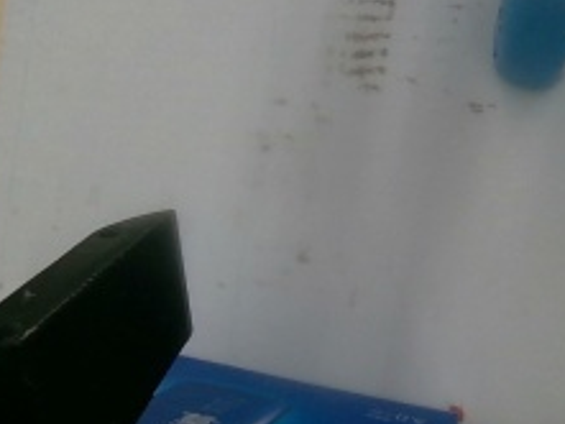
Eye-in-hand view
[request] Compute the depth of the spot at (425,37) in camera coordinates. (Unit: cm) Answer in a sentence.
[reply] The spot at (425,37) has a depth from the camera of 33.9 cm.
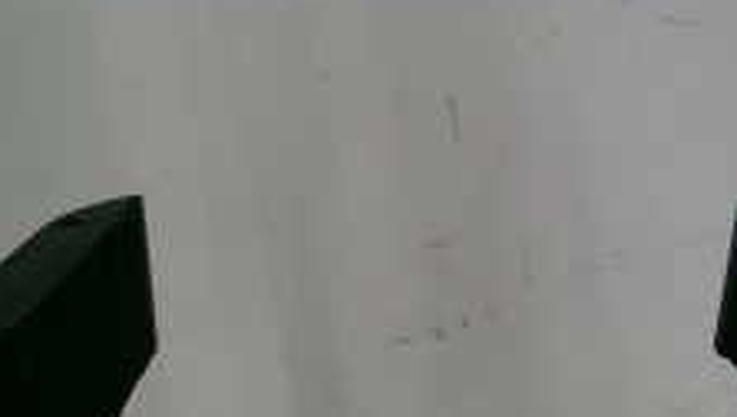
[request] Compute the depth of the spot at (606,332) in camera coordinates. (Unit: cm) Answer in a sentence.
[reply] The spot at (606,332) has a depth from the camera of 23.4 cm.
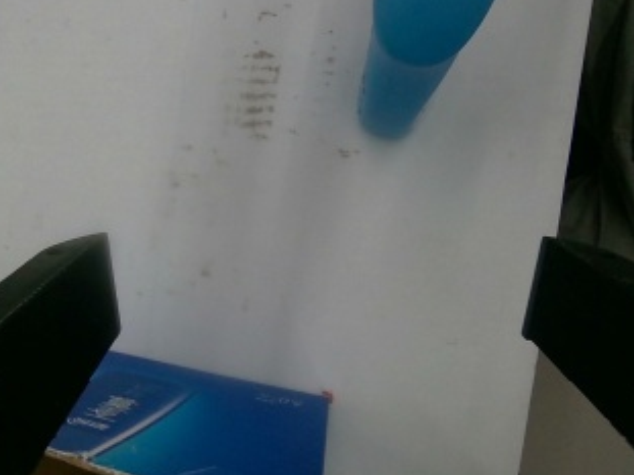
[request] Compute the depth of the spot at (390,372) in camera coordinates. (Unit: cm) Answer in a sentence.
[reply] The spot at (390,372) has a depth from the camera of 34.3 cm.
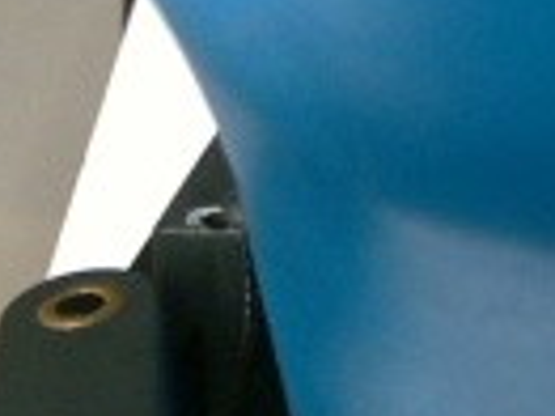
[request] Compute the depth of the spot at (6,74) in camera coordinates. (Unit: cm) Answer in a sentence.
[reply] The spot at (6,74) has a depth from the camera of 128.0 cm.
